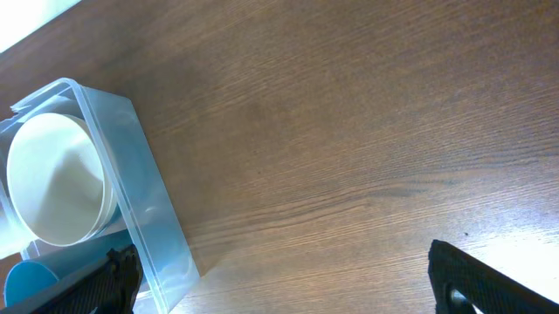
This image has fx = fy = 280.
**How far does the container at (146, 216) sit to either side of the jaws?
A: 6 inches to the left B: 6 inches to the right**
A

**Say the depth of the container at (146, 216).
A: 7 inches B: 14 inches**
B

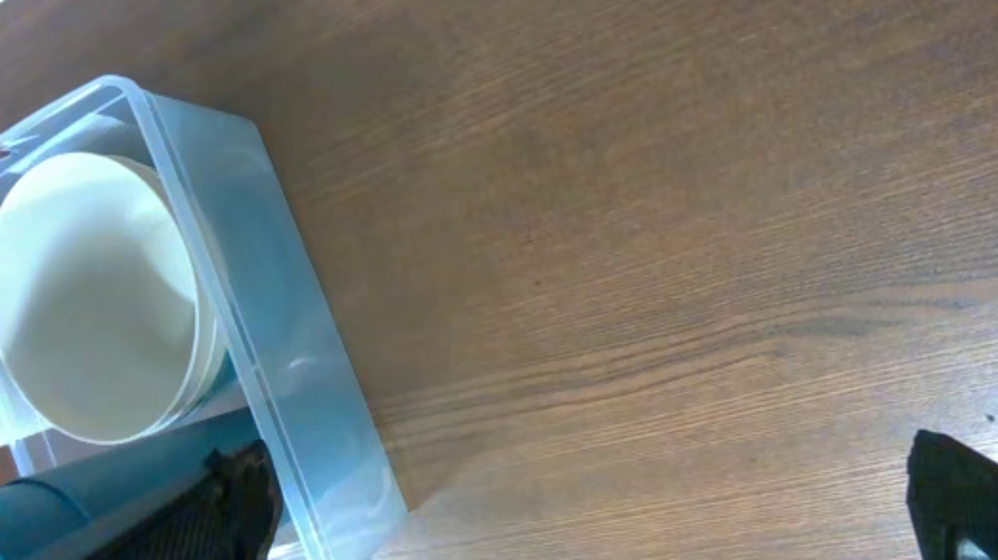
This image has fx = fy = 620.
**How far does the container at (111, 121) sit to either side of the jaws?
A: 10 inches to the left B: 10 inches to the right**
A

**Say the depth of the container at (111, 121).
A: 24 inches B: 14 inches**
B

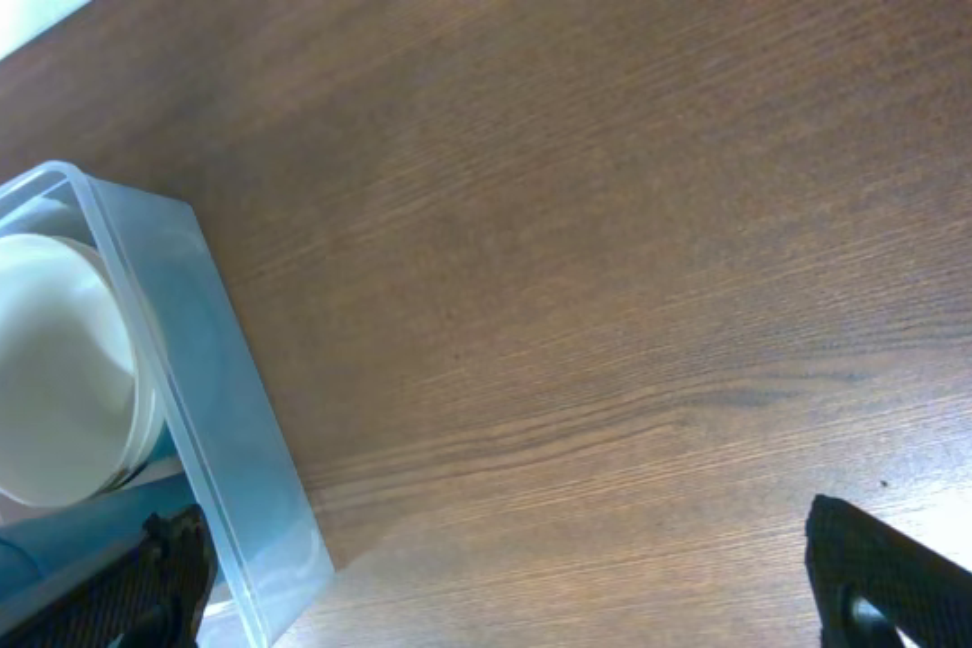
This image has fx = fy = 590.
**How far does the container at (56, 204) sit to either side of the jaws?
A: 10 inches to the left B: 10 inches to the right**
A

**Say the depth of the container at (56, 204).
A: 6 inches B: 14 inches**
B

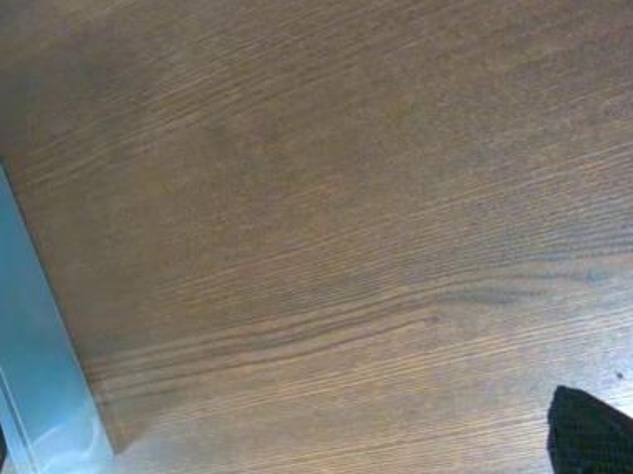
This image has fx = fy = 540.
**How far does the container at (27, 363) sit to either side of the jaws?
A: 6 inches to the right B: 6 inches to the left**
B

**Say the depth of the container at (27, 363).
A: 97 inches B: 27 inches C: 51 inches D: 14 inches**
D

